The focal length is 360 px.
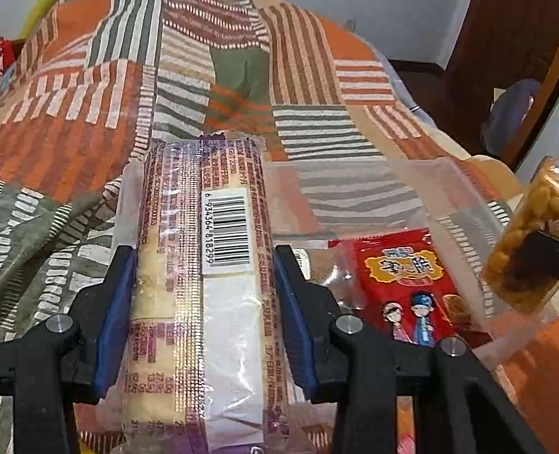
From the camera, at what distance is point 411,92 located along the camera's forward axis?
76.40 inches

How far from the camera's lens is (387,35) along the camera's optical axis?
1813 mm

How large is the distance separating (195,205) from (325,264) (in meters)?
0.153

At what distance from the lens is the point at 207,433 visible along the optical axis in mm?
85

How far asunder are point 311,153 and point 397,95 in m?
0.296

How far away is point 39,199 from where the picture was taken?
21.1 cm

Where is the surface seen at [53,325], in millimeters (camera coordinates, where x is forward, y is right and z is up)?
(71, -51, -26)

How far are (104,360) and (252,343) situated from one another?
0.134 ft

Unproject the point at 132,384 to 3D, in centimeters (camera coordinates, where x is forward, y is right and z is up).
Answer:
(8.8, -3.8, -4.6)

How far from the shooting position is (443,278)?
0.819 ft

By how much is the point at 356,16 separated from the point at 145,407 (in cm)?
195.9

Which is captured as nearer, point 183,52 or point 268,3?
point 183,52

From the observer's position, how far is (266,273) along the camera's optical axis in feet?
0.360

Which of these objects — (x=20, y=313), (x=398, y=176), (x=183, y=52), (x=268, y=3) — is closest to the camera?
(x=20, y=313)

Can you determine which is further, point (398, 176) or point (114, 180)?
point (398, 176)

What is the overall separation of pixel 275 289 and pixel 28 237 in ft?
0.576

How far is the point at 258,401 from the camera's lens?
0.295 ft

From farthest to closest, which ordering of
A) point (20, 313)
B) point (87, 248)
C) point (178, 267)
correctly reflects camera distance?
point (87, 248)
point (20, 313)
point (178, 267)

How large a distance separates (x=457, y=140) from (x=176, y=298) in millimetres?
1942

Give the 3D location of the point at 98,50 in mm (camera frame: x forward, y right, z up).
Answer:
(400, -240, 235)

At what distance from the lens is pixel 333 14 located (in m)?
1.568

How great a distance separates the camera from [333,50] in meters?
0.595

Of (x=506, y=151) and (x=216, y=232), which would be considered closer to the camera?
(x=216, y=232)
